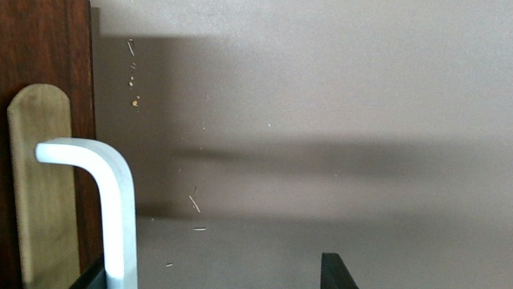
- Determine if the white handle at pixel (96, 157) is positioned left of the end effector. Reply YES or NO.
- YES
